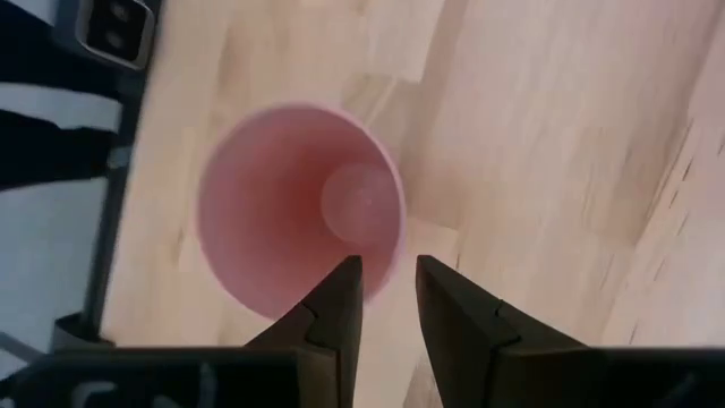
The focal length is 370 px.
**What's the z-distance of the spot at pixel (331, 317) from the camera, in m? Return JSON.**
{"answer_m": 0.069}

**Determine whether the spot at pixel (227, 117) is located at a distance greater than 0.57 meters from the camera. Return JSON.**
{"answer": false}

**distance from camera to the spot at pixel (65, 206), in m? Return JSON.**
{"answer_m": 0.288}

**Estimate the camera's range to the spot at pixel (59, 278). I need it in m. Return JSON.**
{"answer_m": 0.292}

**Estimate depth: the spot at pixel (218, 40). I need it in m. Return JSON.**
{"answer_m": 0.250}

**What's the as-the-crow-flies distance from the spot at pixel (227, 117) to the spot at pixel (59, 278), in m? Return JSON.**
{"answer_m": 0.194}

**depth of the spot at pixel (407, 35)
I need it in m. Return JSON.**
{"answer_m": 0.220}

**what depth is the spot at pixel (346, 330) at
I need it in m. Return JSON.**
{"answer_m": 0.070}

